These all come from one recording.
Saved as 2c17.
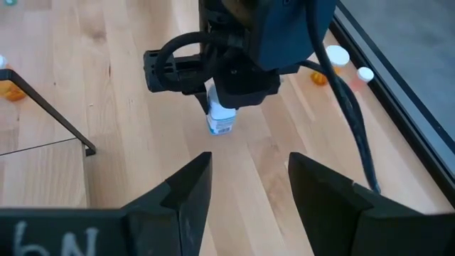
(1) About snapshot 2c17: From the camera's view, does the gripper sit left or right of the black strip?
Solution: left
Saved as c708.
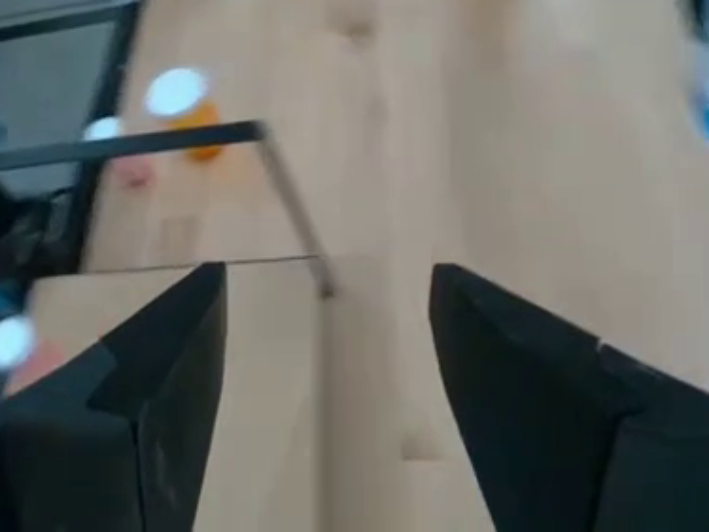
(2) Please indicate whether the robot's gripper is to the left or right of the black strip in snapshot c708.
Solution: right
